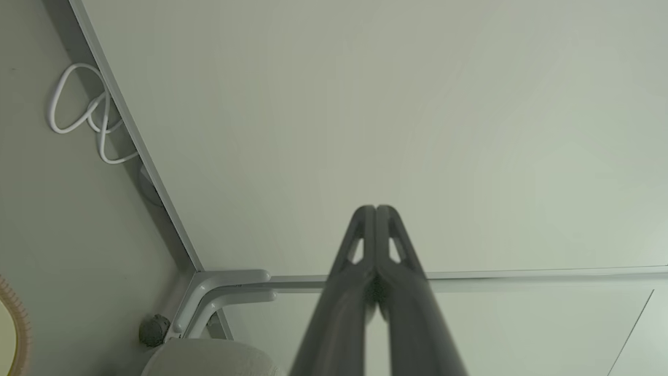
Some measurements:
Find out if point column 237, row 299 is farther than 46 cm from the camera

Yes

Estimate the real-world distance between point column 15, row 105 and point column 572, row 100. Answer in cm. A rough figure will do. Just the number.

89

What depth does the camera see point column 239, row 1 at? Answer in cm. A rough figure will do. Just the number.

57

Nearer to camera: point column 288, row 266, or point column 15, row 105?

point column 15, row 105

how far is it point column 553, row 85 to point column 288, row 266
Answer in cm. A rough figure will do. Just the number.

70

I'd like to know which is nearer the camera: point column 122, row 172 or point column 553, row 85.

point column 553, row 85

